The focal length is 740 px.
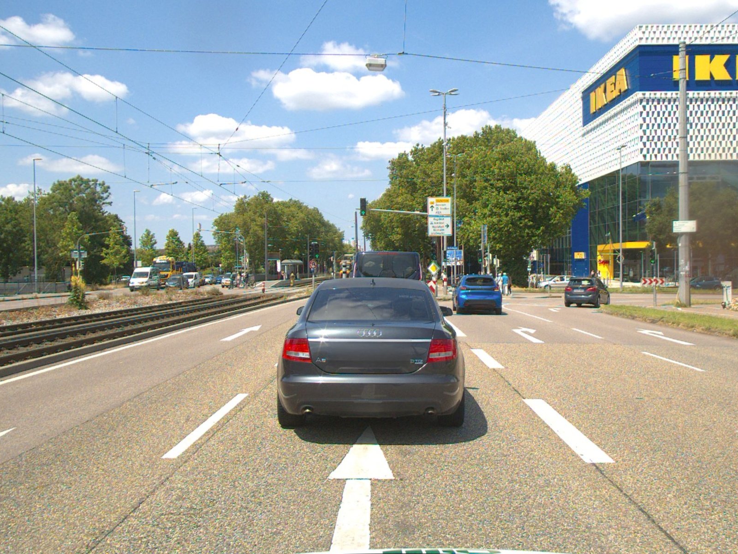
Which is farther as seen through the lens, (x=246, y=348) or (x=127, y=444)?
(x=246, y=348)

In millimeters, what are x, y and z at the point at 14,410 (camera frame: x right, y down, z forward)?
(-3944, 1421, 8498)

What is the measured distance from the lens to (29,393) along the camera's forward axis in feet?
31.7

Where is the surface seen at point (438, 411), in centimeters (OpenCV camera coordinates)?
(62, 114, 662)

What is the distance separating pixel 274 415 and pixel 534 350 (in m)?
8.05

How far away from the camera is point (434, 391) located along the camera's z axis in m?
6.50

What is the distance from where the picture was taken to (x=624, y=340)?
56.4 feet

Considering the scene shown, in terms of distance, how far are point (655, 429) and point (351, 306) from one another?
348cm

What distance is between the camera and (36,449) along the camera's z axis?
6602 millimetres

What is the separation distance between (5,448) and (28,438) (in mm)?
373

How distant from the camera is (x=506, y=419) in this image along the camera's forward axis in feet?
25.4

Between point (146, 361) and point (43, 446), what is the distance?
6.30m

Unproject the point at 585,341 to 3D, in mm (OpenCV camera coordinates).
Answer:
(4920, 1404, 16758)

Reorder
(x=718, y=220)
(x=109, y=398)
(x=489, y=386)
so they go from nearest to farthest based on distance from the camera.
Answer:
(x=109, y=398) → (x=489, y=386) → (x=718, y=220)

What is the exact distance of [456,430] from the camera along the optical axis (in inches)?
271

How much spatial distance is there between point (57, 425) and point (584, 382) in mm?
6814

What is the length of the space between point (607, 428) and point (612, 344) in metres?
9.22

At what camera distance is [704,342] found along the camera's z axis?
55.4ft

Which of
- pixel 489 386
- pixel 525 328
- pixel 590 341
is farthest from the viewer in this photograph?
pixel 525 328

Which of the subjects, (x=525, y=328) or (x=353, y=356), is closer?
(x=353, y=356)

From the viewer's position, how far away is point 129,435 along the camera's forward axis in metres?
7.09

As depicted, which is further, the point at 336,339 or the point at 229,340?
the point at 229,340

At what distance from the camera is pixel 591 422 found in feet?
24.7
